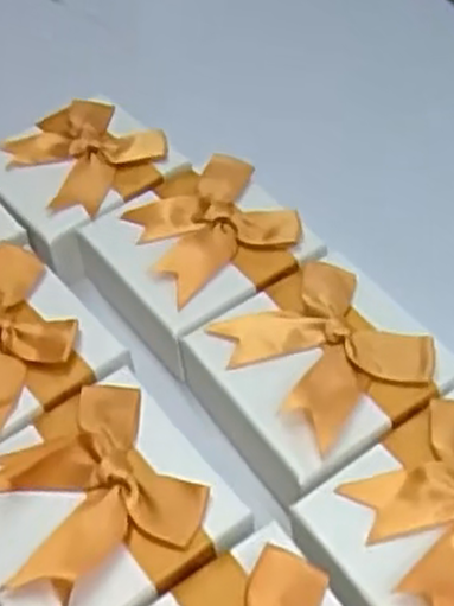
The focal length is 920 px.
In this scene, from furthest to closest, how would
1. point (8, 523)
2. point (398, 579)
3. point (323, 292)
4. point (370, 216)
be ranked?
point (370, 216), point (323, 292), point (8, 523), point (398, 579)

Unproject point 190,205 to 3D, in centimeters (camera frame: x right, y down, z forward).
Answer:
(-1.4, -3.8, 35.8)

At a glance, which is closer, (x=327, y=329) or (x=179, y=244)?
(x=327, y=329)

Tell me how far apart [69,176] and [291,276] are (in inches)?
4.29

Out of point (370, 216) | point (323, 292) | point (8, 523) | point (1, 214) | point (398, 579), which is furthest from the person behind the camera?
point (370, 216)

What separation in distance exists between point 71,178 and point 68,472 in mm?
138

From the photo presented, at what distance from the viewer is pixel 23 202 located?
14.90 inches

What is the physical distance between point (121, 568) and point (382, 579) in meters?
0.072

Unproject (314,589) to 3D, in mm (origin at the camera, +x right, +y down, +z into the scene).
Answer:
(24, 76, 257)

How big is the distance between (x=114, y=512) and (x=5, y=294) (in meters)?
0.100

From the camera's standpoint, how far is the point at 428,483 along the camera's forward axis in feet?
0.887

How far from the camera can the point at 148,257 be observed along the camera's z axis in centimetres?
34.5

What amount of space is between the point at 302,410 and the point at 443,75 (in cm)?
35.3

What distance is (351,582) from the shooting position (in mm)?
259

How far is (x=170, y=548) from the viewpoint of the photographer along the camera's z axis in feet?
0.888

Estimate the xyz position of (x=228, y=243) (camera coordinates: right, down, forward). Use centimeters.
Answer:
(0.0, -2.2, 34.5)

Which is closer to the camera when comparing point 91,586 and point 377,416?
point 91,586

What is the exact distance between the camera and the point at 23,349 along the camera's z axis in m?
0.321

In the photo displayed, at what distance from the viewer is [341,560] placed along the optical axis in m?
0.264

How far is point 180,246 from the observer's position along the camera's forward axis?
1.126ft

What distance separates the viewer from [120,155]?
0.384 metres

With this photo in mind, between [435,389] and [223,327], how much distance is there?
7.4 centimetres

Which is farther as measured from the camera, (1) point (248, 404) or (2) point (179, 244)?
(2) point (179, 244)
